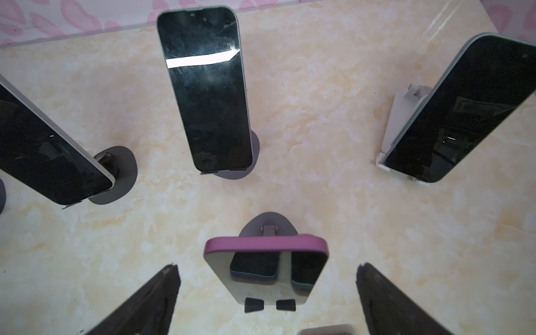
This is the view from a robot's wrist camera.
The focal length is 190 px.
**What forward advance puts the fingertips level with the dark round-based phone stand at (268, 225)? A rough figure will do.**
13 centimeters

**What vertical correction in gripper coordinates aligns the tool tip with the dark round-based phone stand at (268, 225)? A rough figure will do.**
9 centimeters down

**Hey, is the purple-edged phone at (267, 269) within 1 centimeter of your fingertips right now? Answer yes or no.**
no

